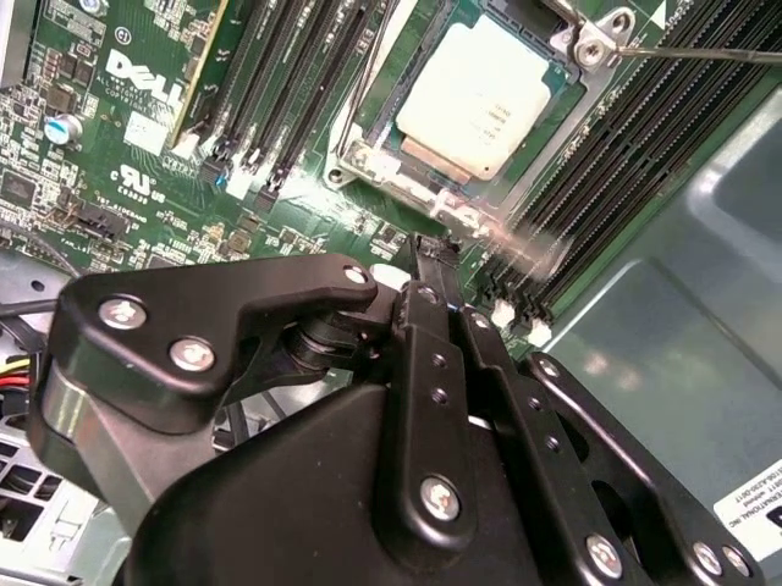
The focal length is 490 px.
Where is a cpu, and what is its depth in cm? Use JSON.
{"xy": [479, 99], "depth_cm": 16.3}
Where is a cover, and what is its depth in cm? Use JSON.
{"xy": [450, 213], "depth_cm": 18.7}
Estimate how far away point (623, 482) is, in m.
0.10
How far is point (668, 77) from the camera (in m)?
0.17
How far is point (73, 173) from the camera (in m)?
0.18
